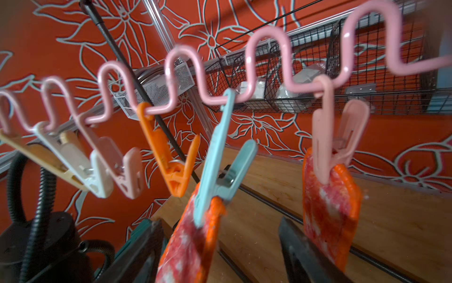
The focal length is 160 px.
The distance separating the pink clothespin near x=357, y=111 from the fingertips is 13.5cm.
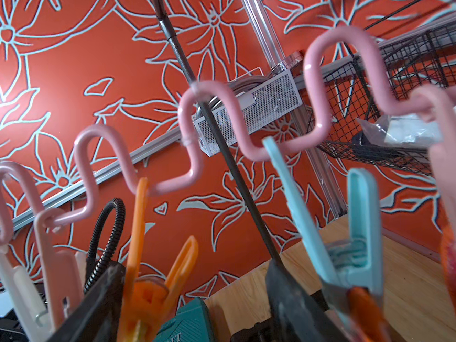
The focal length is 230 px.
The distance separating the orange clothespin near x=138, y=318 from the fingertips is 3.0cm.
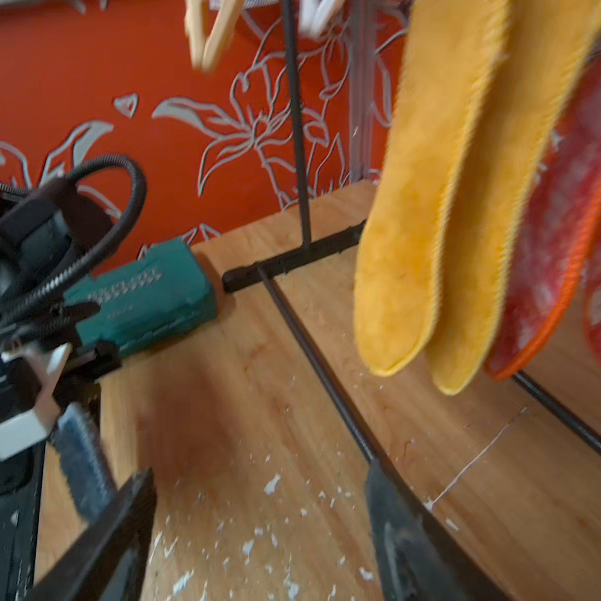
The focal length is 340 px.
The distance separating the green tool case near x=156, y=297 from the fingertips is 43.9cm.
